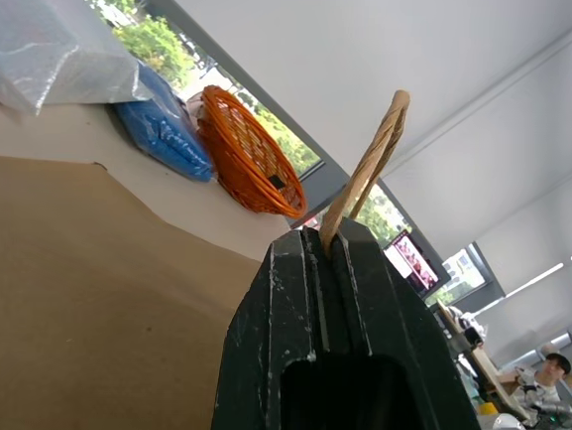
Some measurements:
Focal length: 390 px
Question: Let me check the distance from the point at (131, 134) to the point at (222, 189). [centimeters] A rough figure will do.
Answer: around 20 cm

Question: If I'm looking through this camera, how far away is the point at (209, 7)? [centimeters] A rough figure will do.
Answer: around 65 cm

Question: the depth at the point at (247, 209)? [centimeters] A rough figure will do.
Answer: around 62 cm

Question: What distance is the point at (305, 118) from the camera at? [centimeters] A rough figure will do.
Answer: around 96 cm

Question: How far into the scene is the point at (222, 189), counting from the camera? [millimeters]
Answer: around 599 mm

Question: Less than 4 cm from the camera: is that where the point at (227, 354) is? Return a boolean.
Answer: false

